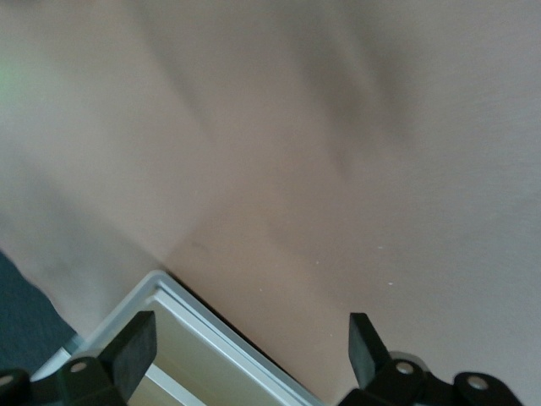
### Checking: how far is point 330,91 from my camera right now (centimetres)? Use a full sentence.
The distance between the camera and point 330,91 comes out to 18.9 cm.

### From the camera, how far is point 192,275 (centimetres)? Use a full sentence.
The estimated depth of point 192,275 from the camera is 36.5 cm.

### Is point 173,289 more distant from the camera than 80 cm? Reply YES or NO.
NO

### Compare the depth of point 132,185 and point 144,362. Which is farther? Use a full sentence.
Between point 132,185 and point 144,362, the object deeper in the scene is point 132,185.

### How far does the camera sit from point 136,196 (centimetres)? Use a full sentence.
Seen from the camera, point 136,196 lies at a depth of 32.4 cm.

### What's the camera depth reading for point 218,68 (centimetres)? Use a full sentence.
From the lens, point 218,68 is about 21.0 cm away.

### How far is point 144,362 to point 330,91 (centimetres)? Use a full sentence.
Point 330,91 lies at a distance from point 144,362 of about 16.7 cm.

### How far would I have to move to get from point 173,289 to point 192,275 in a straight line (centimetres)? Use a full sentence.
Measured point to point, point 173,289 and point 192,275 are 3.0 cm apart.

